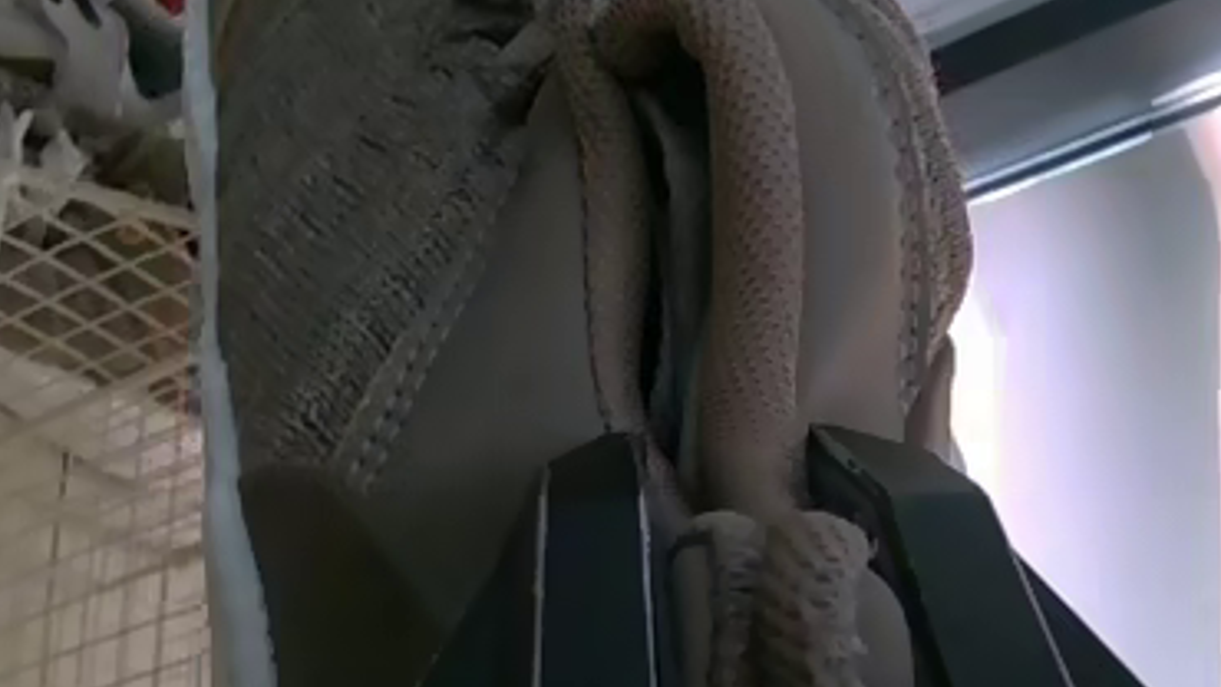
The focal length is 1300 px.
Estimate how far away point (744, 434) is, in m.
0.093
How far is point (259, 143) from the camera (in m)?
0.138
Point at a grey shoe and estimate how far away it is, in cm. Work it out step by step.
Location: (582, 163)
Edge pixels: (209, 424), (945, 410)
Apparent size = √((945 − 209)² + (424 − 410)²) = 736 px
Actual size ≈ 6.5 cm
Depth = focal length × actual size / apparent size = 1300 × 6.5 / 736 = 11.5 cm
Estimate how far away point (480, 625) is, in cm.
7.3
